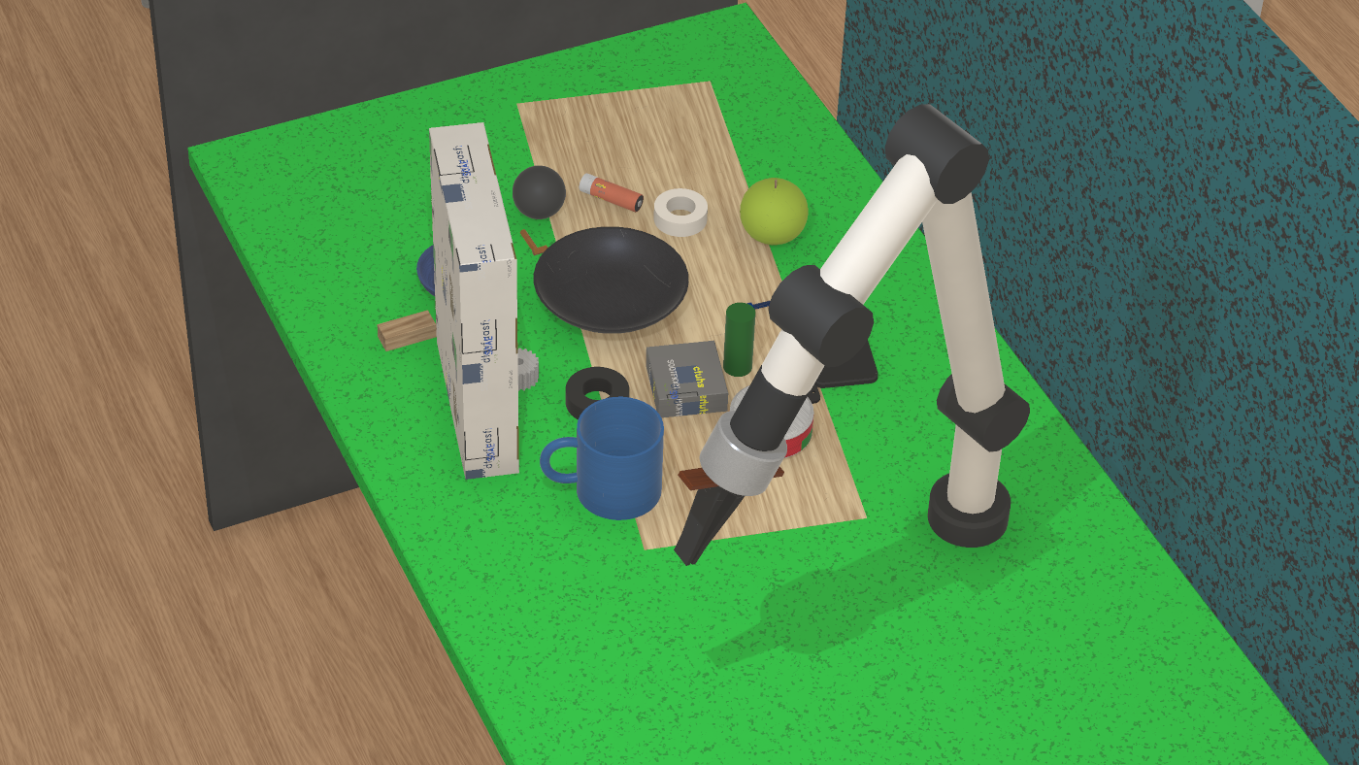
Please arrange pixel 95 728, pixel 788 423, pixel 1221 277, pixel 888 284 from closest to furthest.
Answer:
pixel 788 423 → pixel 1221 277 → pixel 888 284 → pixel 95 728

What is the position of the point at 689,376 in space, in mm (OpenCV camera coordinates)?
(10, -6, 3133)

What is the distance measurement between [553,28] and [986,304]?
976 millimetres

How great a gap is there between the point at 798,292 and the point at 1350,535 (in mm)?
717

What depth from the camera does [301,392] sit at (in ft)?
12.482

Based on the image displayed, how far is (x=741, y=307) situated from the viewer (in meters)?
3.137

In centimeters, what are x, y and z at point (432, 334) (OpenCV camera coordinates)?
(-25.8, -5.0, 319.8)

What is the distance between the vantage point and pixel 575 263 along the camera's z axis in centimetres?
327.5

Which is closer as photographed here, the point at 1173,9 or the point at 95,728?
the point at 1173,9

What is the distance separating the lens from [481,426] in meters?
3.010

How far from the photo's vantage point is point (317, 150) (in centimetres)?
341.3

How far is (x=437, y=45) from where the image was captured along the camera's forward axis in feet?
11.569

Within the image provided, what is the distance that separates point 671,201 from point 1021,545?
597mm

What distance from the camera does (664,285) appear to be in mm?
3255

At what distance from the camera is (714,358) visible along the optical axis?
315.3 centimetres

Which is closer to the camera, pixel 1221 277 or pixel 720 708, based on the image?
pixel 720 708

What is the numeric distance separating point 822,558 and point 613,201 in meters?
0.555
